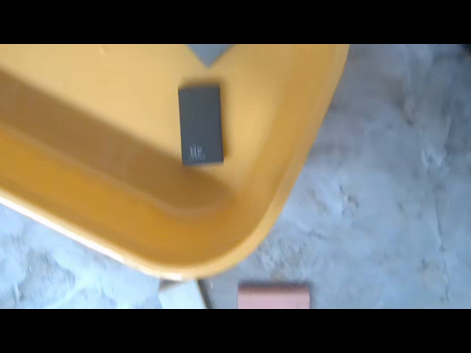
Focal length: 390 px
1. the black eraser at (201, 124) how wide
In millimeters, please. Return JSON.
{"result_mm": 25}
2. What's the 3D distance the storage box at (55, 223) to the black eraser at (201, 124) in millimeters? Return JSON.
{"result_mm": 94}
